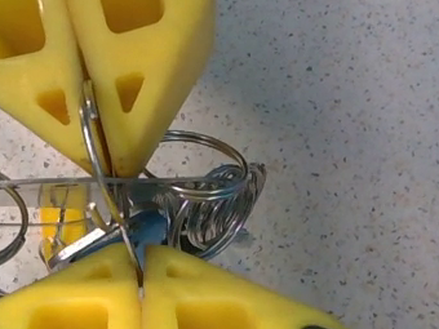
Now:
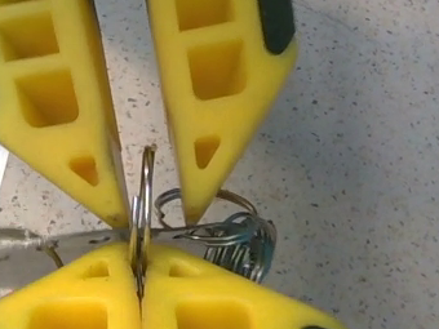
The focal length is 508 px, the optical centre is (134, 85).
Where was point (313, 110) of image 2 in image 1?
[308, 77]
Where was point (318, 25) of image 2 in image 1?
out of view
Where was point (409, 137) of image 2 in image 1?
[410, 99]
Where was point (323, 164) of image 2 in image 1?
[321, 132]
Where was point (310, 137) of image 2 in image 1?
[306, 105]
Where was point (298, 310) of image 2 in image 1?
on the gripper
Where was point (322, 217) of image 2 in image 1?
[323, 186]
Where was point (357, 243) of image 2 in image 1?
[361, 211]
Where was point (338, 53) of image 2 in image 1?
[331, 18]
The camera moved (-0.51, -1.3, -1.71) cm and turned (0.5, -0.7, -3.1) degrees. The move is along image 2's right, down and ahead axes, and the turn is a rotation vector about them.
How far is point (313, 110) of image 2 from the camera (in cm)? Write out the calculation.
Same point in image 1: (308, 77)
Lens distortion: small
Corrected for the turn = (308, 77) rotated by (-0.5, 0.7, 3.1) degrees = (315, 91)
Parallax in y = 91 - 110 = -19 px
Pixels from centre = 91 - 85 = 6 px
Depth = (focal length × move down - pixels from centre × move ahead) / parallax = (508 × (-1.3) - 6 × (-1.71)) / (-19) = (-660.4 - (-10.26)) / (-19) = -650.14 / (-19) = 34.2 cm
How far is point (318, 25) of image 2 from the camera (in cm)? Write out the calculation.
Same point in image 1: out of view, so can't triangulate
Depth by eye ≈ 37.9 cm
